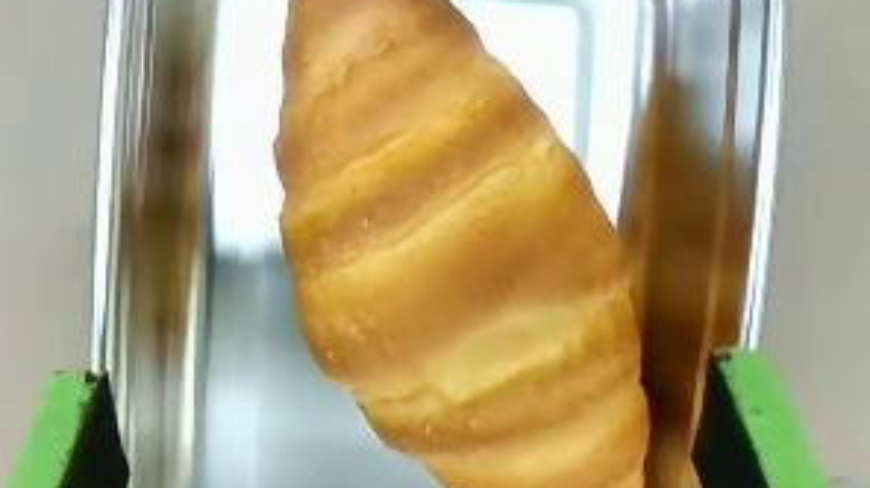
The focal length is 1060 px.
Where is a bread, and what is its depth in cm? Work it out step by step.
Position in the image: (451, 239)
Edge pixels: (291, 271), (607, 218)
Span in pixels = sqrt((607 - 291)^2 + (271 - 218)^2) = 320 px
True span ≈ 6.5 cm
Depth = focal length * true span / span in pixels = 1060 * 6.5 / 320 = 21.5 cm
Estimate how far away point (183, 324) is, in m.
0.239
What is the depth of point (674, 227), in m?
0.225
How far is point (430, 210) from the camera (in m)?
0.204
